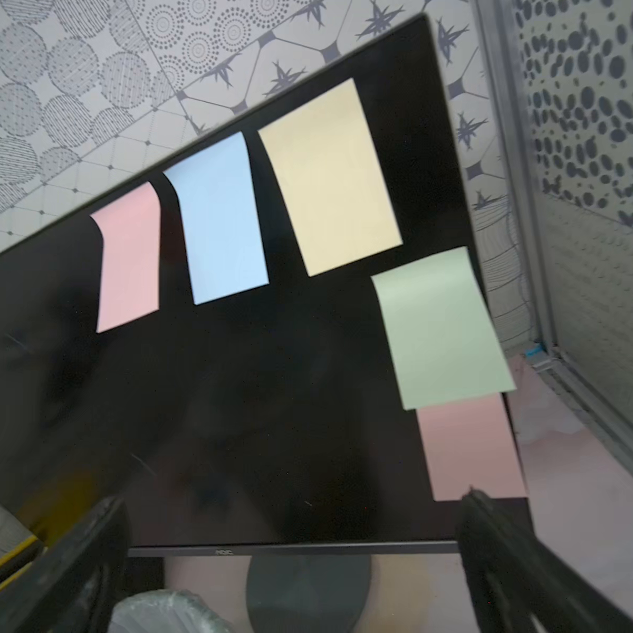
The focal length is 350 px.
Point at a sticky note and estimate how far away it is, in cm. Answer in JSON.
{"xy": [319, 146], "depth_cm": 17.8}
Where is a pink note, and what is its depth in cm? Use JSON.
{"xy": [130, 218], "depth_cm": 22.2}
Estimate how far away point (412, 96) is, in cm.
16.2
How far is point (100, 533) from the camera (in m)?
0.08
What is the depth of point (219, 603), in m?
0.56
